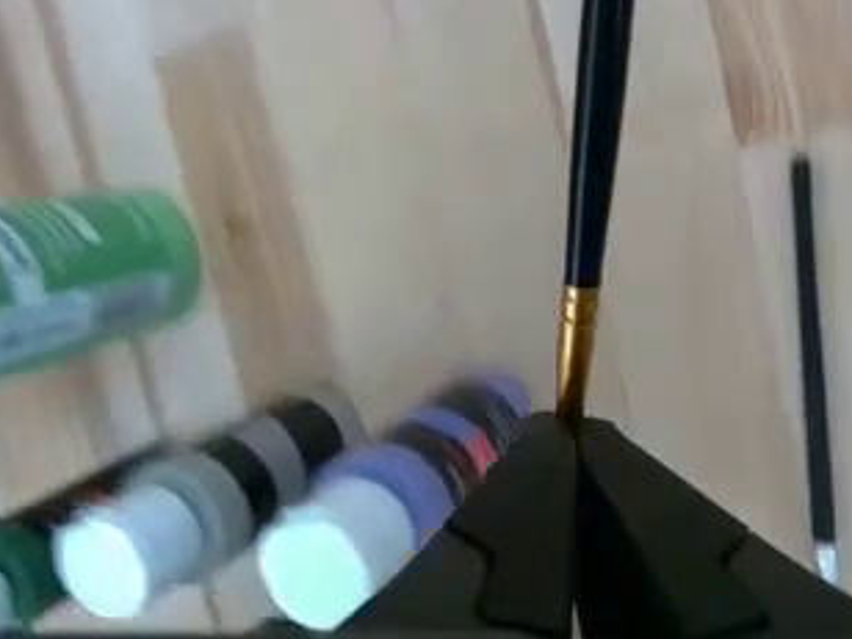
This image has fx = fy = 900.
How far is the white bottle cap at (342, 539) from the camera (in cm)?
18.6
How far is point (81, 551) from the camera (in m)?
0.213
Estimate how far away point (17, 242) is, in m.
0.243
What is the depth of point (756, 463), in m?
0.250
